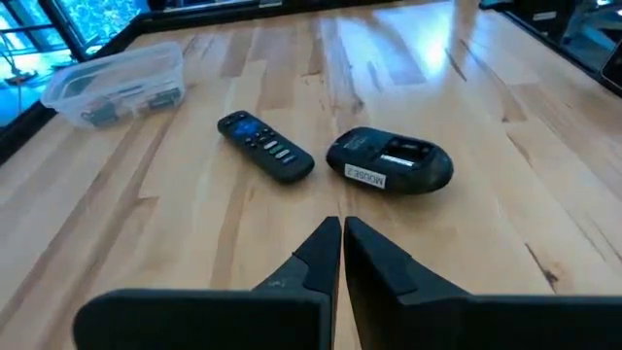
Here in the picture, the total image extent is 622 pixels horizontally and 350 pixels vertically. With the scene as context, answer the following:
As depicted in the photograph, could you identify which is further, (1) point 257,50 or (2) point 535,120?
(1) point 257,50

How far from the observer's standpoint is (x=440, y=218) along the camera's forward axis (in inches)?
9.63

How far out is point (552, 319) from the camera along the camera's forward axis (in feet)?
0.11

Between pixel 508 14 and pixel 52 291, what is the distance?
73.7cm

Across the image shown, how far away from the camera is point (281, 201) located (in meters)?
0.28

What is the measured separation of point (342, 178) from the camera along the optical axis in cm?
29.3

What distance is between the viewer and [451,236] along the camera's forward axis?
23.1 cm

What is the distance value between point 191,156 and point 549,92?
408mm

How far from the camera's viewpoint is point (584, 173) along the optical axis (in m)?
0.26

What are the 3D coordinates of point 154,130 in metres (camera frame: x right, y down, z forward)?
(-0.205, -0.061, 0.401)

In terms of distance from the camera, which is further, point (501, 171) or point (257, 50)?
point (257, 50)

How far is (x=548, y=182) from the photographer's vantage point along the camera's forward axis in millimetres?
257

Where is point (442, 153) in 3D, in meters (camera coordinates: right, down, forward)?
(0.105, -0.020, 0.255)

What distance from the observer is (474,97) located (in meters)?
0.36

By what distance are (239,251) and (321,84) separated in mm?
273

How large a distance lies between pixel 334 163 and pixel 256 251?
105mm

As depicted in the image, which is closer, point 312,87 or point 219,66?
point 312,87

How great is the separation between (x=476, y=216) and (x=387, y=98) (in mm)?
194

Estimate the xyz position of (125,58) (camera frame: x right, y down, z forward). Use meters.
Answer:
(-0.292, -0.185, 0.484)

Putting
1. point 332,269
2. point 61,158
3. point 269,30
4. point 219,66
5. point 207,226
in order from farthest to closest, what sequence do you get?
point 269,30 > point 219,66 > point 61,158 > point 207,226 > point 332,269

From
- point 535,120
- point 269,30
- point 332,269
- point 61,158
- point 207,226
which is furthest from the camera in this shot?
point 269,30

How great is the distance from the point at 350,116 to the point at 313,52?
21.0cm

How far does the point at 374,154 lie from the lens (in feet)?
0.90
